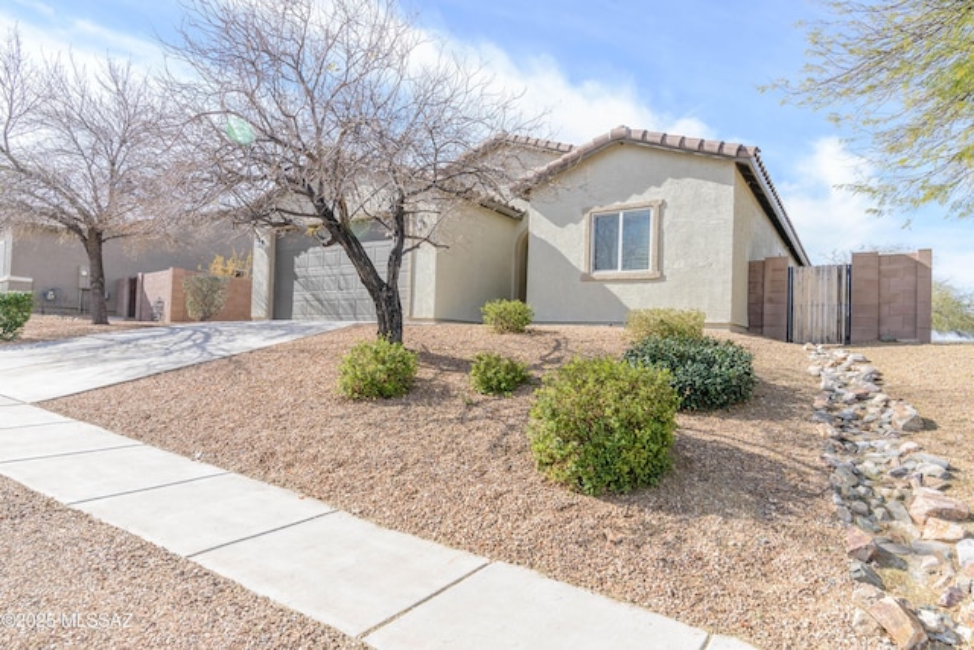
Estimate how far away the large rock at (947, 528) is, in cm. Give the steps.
Endpoints: (923, 527), (967, 533)
Physical span ≈ 30.3 cm
Apparent span = √((967 − 923)² + (533 − 527)²) = 44 px
Focal length ≈ 540 px
Distance = focal length × physical span / apparent span = 540 × 30.3 / 44 = 371.9 cm
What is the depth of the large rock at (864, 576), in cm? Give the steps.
Endpoints: (849, 572), (884, 585)
Physical span ≈ 22.7 cm
Apparent span = √((884 − 849)² + (585 − 572)²) = 37 px
Distance = focal length × physical span / apparent span = 540 × 22.7 / 37 = 331.3 cm
